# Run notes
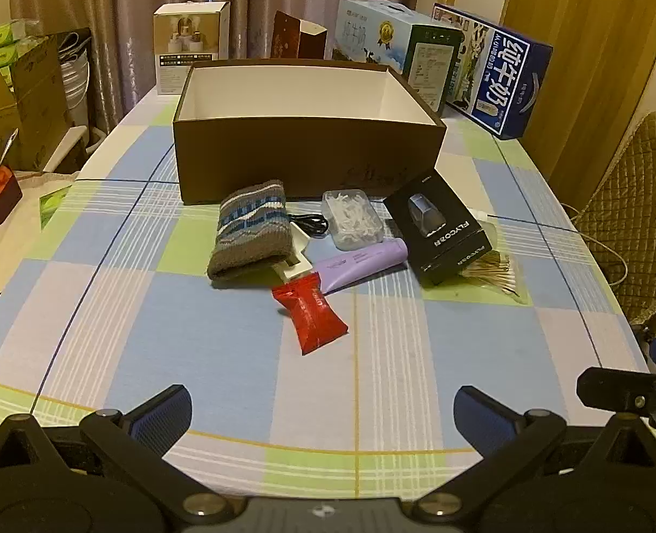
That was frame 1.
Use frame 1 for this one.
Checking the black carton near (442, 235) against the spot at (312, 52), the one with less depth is the black carton near (442, 235).
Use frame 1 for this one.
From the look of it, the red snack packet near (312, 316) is 36 cm from the camera.
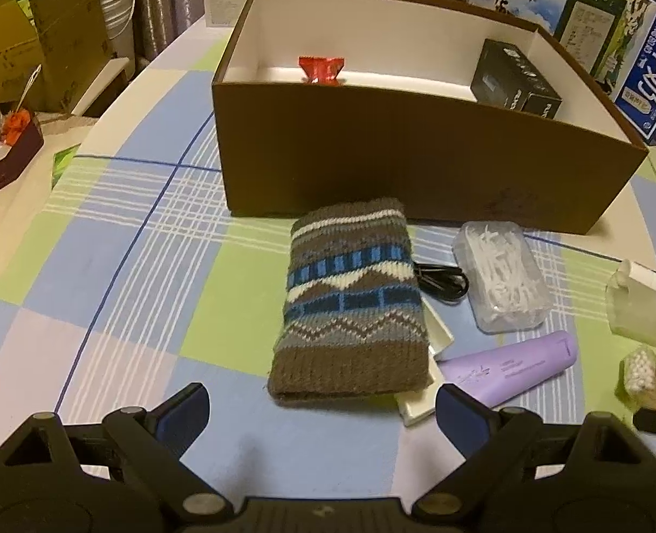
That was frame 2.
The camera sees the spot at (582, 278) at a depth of 31 cm.
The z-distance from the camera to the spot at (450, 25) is 40 cm.
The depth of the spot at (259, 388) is 24 cm.
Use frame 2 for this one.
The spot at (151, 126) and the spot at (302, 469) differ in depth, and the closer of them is the spot at (302, 469).
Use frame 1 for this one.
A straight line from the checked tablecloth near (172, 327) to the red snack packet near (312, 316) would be 14 cm long.
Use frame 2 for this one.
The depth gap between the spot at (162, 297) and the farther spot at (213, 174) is 7 cm.
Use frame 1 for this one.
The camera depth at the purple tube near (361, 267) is 43 cm.
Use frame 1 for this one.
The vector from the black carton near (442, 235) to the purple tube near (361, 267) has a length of 9 cm.
